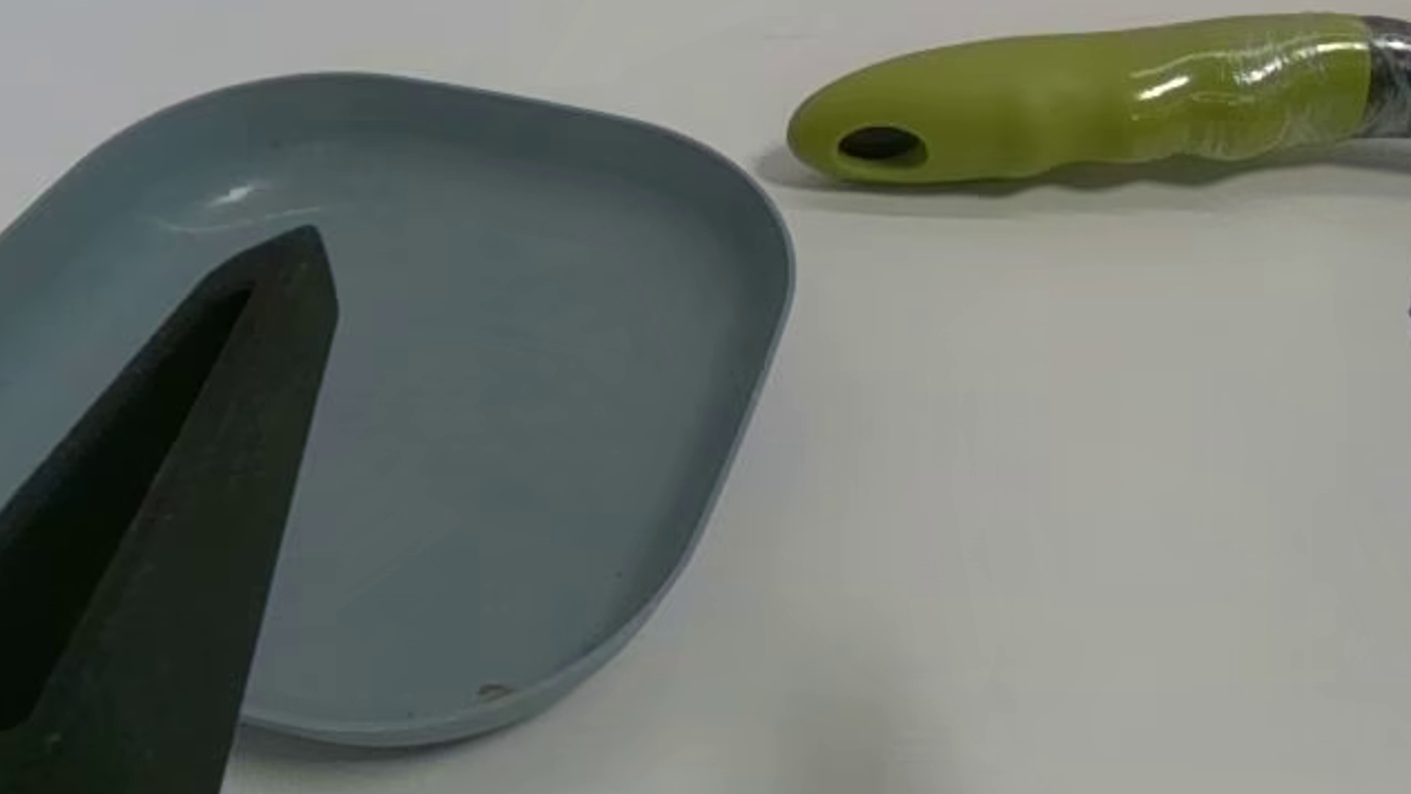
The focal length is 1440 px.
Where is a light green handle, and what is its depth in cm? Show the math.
Position in the image: (1244, 85)
Edges: (791, 124), (1368, 78)
Size in pixels = sqrt((1368 - 791)^2 + (124 - 78)^2) = 579 px
Actual size ≈ 11.5 cm
Depth = focal length * actual size / size in pixels = 1440 * 11.5 / 579 = 28.6 cm
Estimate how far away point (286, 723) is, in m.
0.182
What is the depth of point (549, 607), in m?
0.209
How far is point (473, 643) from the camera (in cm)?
20.4
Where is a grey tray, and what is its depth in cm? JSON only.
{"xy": [560, 253], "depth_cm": 26.5}
